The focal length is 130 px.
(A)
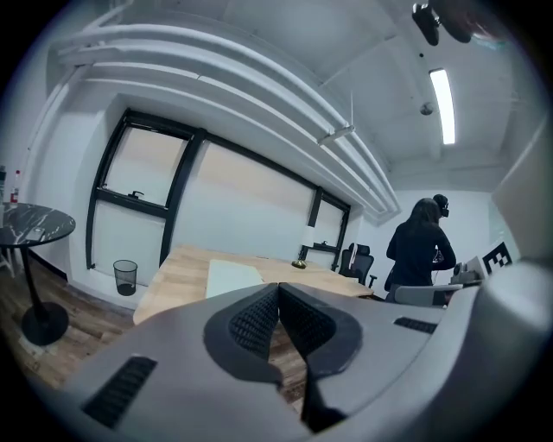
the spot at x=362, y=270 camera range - 6 feet
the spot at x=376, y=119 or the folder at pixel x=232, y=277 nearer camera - the folder at pixel x=232, y=277
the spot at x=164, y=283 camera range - 1 foot
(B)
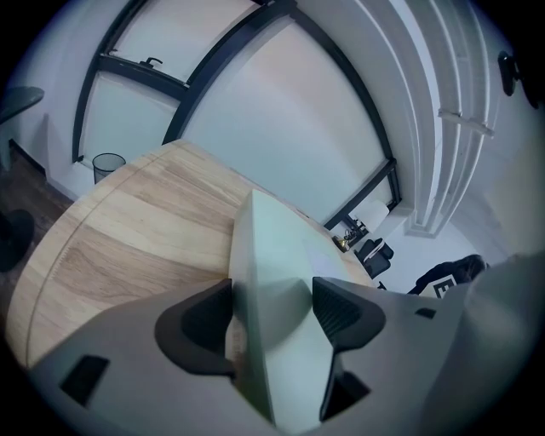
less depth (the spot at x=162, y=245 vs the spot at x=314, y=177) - the spot at x=162, y=245
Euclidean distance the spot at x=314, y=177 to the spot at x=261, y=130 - 2 feet
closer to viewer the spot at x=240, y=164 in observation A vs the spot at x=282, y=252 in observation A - the spot at x=240, y=164 in observation A
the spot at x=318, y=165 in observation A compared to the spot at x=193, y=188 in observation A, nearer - the spot at x=193, y=188 in observation A
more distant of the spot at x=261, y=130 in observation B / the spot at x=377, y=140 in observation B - the spot at x=377, y=140 in observation B
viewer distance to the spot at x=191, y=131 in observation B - 2 feet
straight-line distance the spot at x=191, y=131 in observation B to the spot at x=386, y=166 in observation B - 6 feet
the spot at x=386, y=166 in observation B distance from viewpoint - 3 feet
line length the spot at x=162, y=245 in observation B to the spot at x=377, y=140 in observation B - 5 feet
